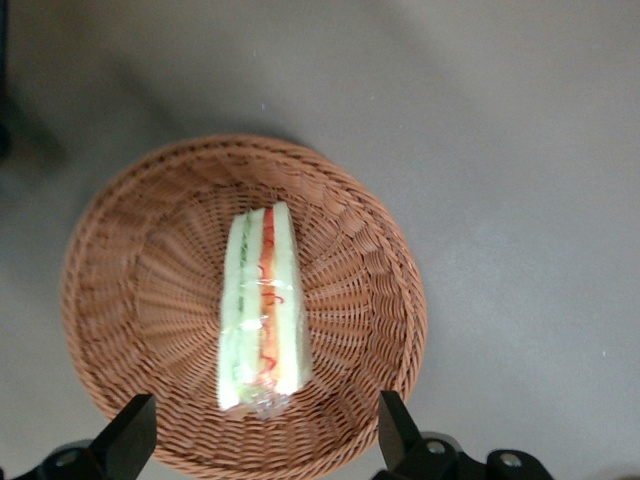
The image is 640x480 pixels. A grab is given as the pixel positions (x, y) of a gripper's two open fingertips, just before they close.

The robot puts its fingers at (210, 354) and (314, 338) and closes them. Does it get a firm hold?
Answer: Yes

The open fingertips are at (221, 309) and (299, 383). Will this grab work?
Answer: No

